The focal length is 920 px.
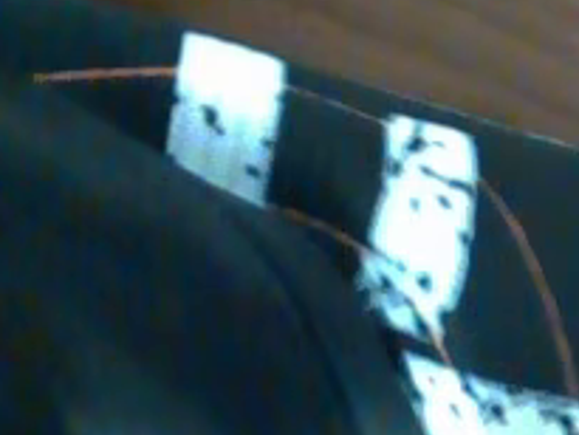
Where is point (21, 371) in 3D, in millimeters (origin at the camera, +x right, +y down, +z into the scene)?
(-25, 15, 85)

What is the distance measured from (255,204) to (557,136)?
0.036 metres

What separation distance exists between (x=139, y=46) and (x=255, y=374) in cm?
3.3

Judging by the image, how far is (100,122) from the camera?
8.7 cm

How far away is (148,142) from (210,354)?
21mm

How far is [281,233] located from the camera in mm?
92

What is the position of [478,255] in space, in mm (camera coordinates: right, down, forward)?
(20, 4, 97)

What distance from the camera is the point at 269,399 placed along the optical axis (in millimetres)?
90

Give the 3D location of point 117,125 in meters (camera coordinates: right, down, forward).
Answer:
(-0.016, -0.008, 0.087)

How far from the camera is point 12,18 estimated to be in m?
0.084

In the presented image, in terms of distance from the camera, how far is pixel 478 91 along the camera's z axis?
0.099 metres

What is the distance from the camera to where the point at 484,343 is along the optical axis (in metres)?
0.098

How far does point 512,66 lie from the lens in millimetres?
99

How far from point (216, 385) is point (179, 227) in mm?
16

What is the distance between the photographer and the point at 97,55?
0.086m

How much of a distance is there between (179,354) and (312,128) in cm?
2.6

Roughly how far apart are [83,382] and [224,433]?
0.048ft

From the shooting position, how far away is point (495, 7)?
9.7 cm
